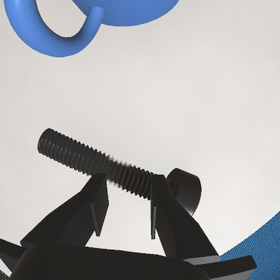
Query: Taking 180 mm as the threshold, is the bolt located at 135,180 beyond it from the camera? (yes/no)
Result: no
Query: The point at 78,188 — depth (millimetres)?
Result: It's roughly 142 mm from the lens.
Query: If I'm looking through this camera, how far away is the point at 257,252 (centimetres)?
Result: It's roughly 113.7 cm from the lens.
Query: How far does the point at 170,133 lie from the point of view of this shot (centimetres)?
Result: I'd say 12.6 cm.
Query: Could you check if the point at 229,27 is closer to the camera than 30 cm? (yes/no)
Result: yes
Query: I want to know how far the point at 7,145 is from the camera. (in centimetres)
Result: About 13.5 cm.
